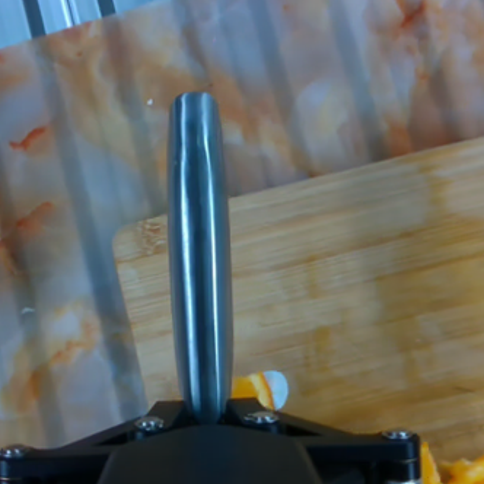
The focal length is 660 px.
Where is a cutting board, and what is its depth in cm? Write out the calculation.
Pixel: (455, 270)
Edges: (451, 146), (451, 459)
Apparent span = 459 - 146 = 313 px
Physical span ~ 15.3 cm
Depth = focal length * physical span / apparent span = 660 * 15.3 / 313 = 32.3 cm
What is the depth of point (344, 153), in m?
0.351
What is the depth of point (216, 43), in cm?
36.2
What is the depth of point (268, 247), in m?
0.331
